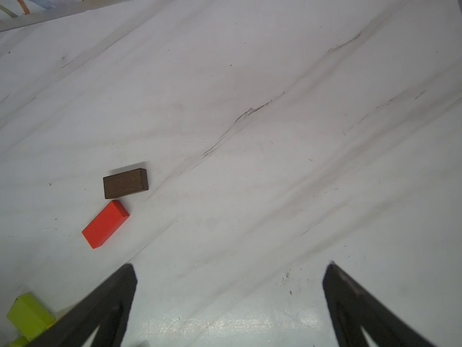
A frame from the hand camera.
I need the distance between the fingertips and the brown block. Roughly is fine.
Answer:
About 23 cm.
